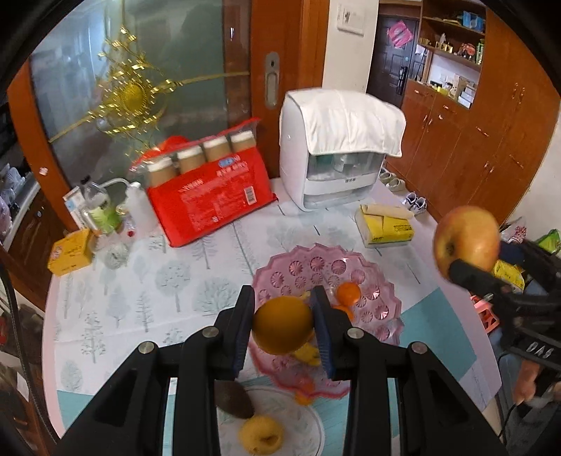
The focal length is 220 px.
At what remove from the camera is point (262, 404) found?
0.280 m

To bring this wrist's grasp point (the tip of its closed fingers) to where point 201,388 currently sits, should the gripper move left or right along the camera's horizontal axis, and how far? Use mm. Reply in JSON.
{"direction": "left", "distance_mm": 23}

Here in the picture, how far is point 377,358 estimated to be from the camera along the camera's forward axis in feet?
0.200

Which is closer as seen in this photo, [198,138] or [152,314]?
[152,314]

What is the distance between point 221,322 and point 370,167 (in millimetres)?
546

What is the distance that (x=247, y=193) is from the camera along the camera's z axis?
0.499 metres

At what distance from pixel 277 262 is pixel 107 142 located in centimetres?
55.0

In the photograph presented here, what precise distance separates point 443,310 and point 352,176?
0.398m

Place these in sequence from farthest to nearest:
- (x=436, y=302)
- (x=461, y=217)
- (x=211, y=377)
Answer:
(x=436, y=302), (x=461, y=217), (x=211, y=377)

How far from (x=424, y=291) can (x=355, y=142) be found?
0.373 meters

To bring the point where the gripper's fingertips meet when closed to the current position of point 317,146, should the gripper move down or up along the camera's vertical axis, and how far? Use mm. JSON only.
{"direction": "up", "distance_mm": 207}

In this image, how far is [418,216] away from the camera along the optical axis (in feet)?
5.435

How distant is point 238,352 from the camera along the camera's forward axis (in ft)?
0.246

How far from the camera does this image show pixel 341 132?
0.382m

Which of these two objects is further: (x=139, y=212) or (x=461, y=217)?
(x=139, y=212)

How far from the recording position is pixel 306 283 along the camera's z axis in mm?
411

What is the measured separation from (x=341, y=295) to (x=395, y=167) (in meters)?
2.170

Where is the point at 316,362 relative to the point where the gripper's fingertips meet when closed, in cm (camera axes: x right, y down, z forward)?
(5.9, 16.4, 16.7)

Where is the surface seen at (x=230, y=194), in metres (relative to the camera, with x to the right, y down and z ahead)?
(-0.110, -0.099, 0.475)

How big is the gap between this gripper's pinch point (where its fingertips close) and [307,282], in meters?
0.291

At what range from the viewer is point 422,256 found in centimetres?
48.0

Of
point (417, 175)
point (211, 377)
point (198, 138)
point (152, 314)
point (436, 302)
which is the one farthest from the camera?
point (417, 175)

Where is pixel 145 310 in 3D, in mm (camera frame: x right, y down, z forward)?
(-281, 153, 370)

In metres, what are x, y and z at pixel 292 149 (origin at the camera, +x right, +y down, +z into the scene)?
(0.031, -0.198, 0.455)

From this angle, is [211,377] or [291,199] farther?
[291,199]

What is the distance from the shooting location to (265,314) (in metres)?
0.103

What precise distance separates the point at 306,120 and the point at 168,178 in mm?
294
